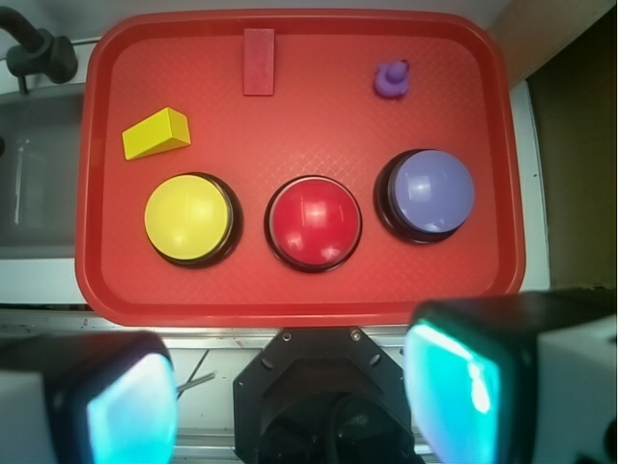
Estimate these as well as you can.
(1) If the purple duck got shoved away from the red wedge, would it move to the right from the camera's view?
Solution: yes
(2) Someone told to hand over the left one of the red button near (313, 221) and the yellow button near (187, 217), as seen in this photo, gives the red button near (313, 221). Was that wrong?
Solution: yes
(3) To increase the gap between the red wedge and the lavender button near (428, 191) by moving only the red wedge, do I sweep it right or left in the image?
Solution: left
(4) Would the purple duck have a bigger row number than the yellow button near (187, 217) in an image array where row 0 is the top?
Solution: no
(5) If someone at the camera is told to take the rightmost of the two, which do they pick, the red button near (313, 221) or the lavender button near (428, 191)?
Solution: the lavender button
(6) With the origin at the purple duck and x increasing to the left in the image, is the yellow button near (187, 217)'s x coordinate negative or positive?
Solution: positive
